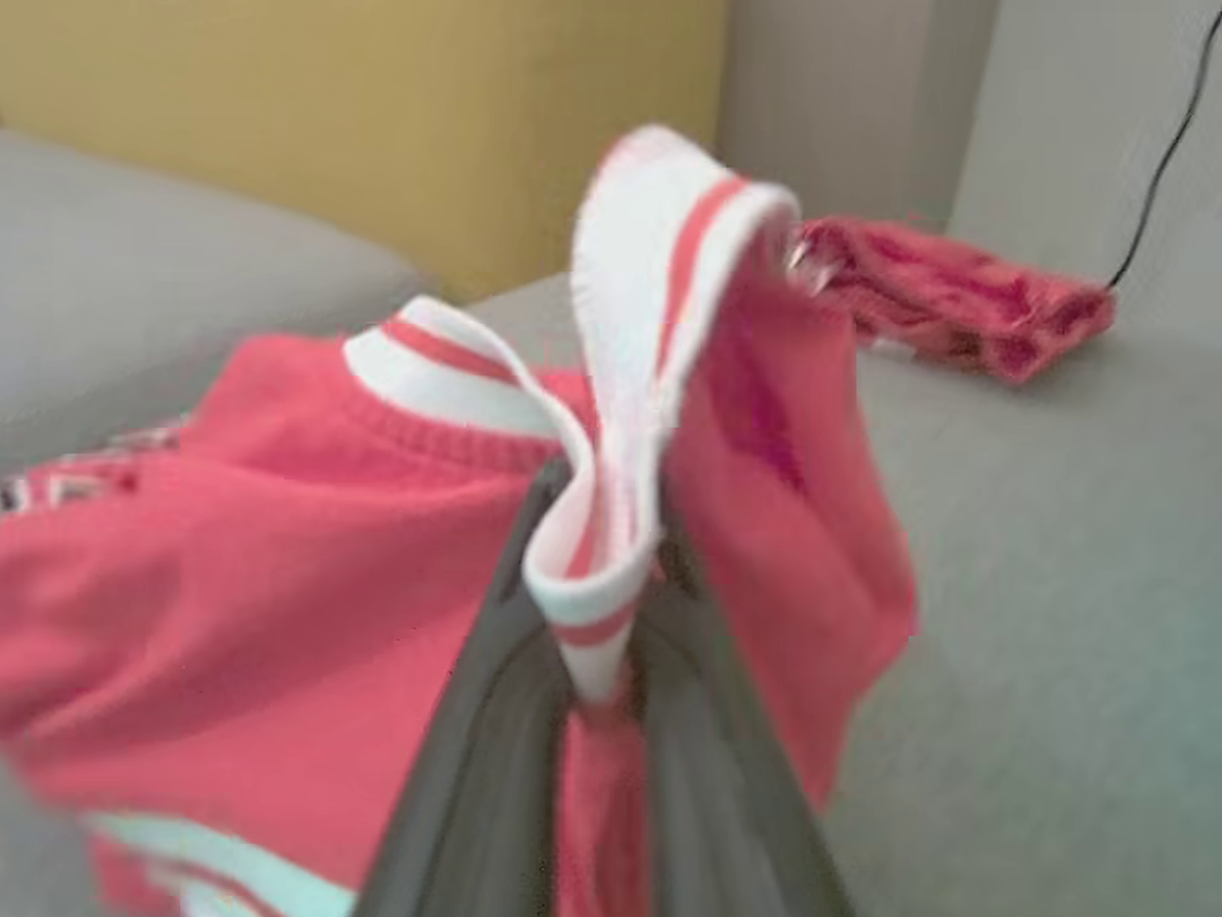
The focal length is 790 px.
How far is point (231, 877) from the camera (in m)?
0.138
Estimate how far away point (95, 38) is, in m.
0.963
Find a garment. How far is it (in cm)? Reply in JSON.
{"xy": [975, 312], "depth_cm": 35.8}
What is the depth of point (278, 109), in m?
0.773
